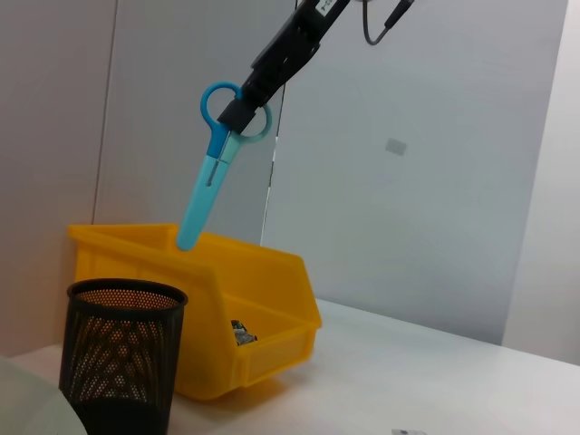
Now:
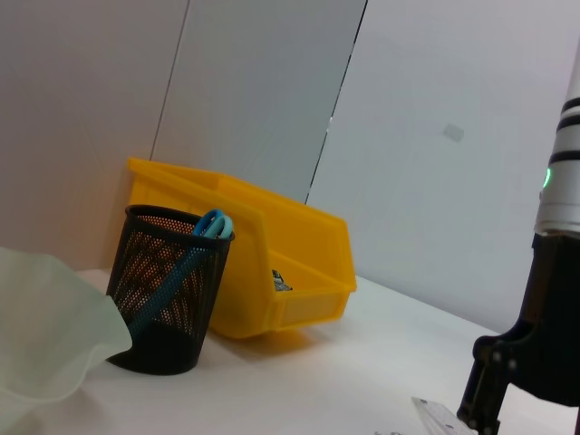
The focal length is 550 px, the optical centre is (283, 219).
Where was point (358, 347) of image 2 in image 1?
[332, 383]
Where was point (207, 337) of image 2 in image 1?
[174, 404]
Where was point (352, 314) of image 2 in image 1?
[323, 346]
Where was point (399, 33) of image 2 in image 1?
[328, 56]
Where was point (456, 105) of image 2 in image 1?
[393, 120]
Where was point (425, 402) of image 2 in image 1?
[405, 432]
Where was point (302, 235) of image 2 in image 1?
[259, 277]
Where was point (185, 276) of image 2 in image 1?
[140, 353]
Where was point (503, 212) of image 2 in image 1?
[454, 219]
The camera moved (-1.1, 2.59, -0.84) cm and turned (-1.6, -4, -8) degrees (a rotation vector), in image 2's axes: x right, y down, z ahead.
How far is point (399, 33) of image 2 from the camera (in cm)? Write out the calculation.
Match in image 1: (328, 56)
Lens distortion: small
With the camera's turn undone = (328, 56) rotated by (1.6, 4, 8) degrees = (391, 48)
Parallax in y = 48 − 33 = 15 px
Pixels from centre = 48 − 219 = -171 px
Depth = (focal length × move down − pixels from centre × move ahead) / parallax = (550 × 2.59 − (-171) × (-0.84)) / 15 = (1424.5 − 143.64) / 15 = 1280.86 / 15 = 85.4 cm
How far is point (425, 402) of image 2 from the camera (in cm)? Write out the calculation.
Match in image 1: (405, 432)
Lens distortion: small
With the camera's turn undone = (405, 432) rotated by (1.6, 4, 8) degrees = (414, 435)
Parallax in y = 435 − 402 = 33 px
Pixels from centre = 435 − 219 = 216 px
Depth = (focal length × move down − pixels from centre × move ahead) / parallax = (550 × 2.59 − 216 × (-0.84)) / 33 = (1424.5 − (-181.44)) / 33 = 1605.94 / 33 = 48.7 cm
